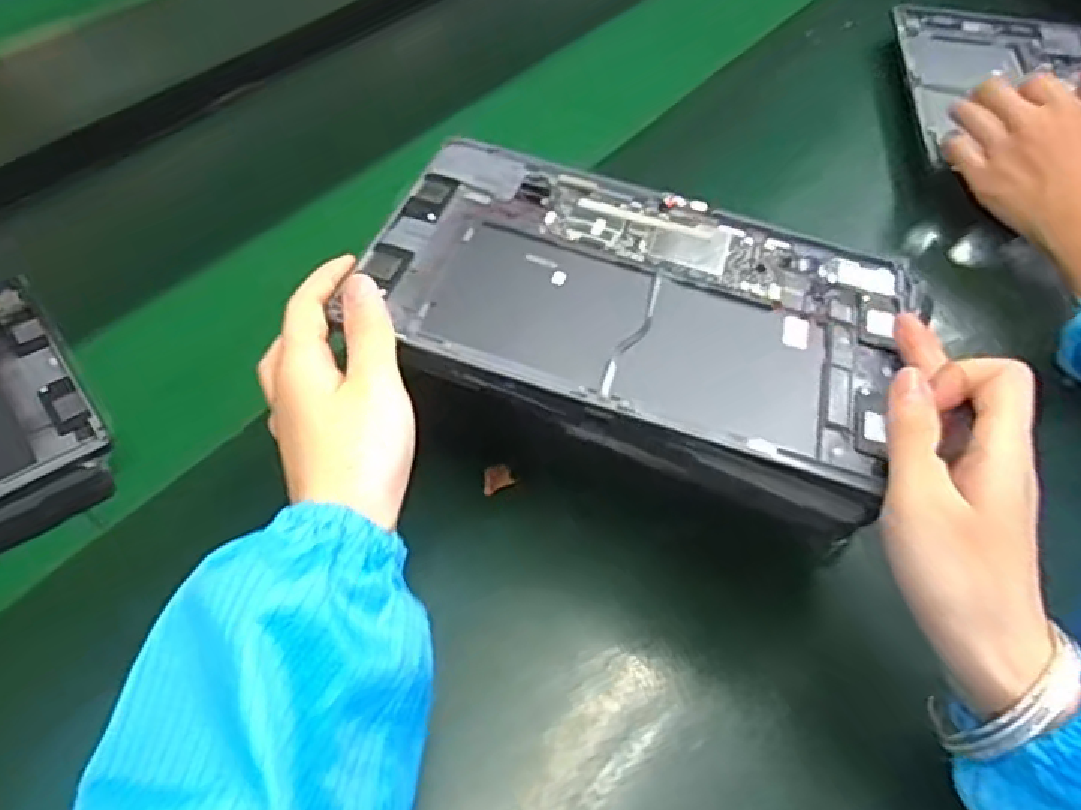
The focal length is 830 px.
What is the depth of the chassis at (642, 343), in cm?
39.7
